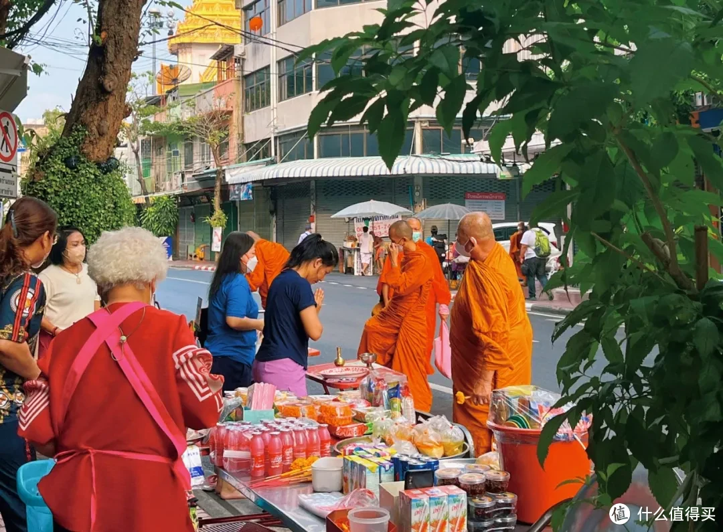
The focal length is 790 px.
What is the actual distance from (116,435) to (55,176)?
4.59m

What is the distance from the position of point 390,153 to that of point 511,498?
2117 mm

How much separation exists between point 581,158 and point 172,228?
1881 inches

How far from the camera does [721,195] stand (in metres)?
1.36

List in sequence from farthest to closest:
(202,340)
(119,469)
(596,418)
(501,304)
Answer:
(202,340) → (501,304) → (119,469) → (596,418)

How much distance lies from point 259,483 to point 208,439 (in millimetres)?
799

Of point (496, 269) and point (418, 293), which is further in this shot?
point (418, 293)

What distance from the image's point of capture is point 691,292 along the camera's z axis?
1.32 meters

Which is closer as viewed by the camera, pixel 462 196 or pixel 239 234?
pixel 239 234

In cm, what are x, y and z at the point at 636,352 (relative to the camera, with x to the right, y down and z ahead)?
(45, 14, 130)

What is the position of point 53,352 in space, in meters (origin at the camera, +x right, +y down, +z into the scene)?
(-1.05, 0.29, 2.69)

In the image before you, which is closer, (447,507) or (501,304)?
(447,507)

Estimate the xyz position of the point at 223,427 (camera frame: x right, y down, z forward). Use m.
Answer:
(-0.70, 0.82, 3.99)

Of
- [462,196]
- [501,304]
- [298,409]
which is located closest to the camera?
[298,409]

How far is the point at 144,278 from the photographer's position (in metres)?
2.80

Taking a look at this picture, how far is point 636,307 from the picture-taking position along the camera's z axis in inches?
49.7

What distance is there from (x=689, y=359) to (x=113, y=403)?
6.45ft

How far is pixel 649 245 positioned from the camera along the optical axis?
1.41 m

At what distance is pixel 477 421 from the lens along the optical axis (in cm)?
553

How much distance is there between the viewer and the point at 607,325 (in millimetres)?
1444

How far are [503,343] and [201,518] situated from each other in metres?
2.43

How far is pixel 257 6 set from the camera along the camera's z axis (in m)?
38.8

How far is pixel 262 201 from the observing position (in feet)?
127
